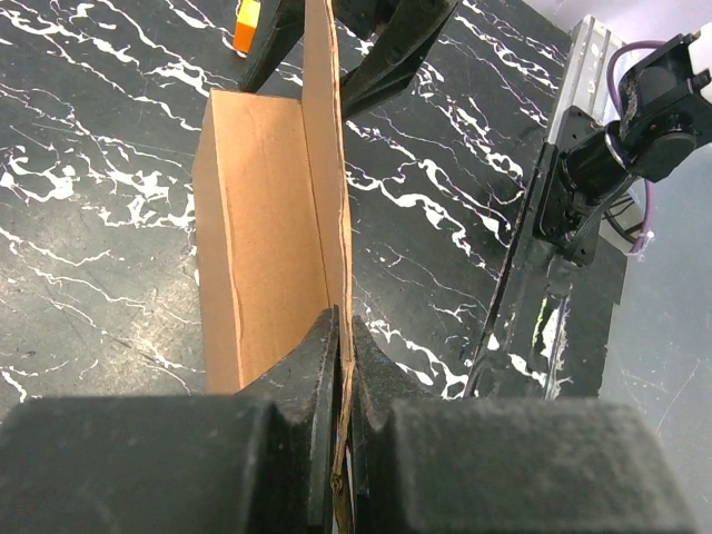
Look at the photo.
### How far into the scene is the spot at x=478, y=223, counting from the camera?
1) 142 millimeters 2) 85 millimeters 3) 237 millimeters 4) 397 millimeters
4) 397 millimeters

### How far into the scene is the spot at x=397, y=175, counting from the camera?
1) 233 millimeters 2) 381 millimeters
2) 381 millimeters

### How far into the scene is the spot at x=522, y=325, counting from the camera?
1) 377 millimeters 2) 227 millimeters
1) 377 millimeters

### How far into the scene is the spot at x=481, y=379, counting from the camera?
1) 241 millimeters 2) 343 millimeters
2) 343 millimeters

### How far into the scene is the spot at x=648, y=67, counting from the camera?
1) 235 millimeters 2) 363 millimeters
2) 363 millimeters

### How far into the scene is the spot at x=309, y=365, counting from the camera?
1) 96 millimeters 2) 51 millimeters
1) 96 millimeters

